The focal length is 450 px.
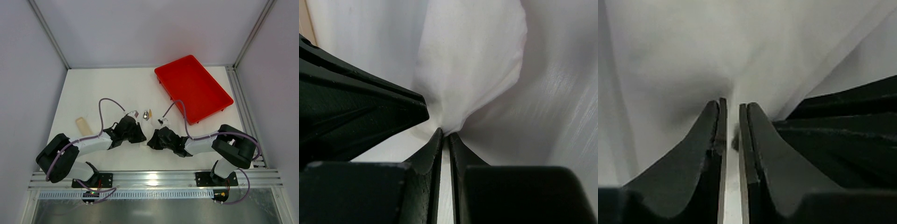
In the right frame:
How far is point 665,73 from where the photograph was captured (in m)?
0.147

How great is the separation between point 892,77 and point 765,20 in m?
0.051

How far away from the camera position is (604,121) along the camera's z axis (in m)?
0.150

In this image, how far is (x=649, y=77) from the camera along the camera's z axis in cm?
14.6

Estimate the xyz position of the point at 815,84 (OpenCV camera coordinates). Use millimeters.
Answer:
(29, -12, 188)

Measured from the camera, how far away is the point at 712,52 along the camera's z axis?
0.152 metres

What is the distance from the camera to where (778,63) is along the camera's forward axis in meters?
0.171

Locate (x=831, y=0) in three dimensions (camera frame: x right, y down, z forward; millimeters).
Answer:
(35, -46, 182)

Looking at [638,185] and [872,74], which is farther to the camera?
[872,74]

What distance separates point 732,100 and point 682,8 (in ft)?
0.129

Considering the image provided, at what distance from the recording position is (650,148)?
159 mm

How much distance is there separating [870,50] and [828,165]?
0.084 metres

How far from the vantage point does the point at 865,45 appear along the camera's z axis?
0.213 metres

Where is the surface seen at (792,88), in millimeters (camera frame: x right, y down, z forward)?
(18, -10, 180)

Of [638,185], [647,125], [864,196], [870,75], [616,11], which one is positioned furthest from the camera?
[870,75]

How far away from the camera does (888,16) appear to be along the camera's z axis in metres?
0.202

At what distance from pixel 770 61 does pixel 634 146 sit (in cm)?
5.8

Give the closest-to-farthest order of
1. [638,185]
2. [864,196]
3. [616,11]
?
[864,196] < [638,185] < [616,11]

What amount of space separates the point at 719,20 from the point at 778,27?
1.04 inches

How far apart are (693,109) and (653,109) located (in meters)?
0.014

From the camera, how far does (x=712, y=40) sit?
0.494 ft

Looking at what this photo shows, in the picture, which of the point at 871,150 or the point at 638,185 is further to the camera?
the point at 871,150

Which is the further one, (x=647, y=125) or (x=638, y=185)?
(x=647, y=125)
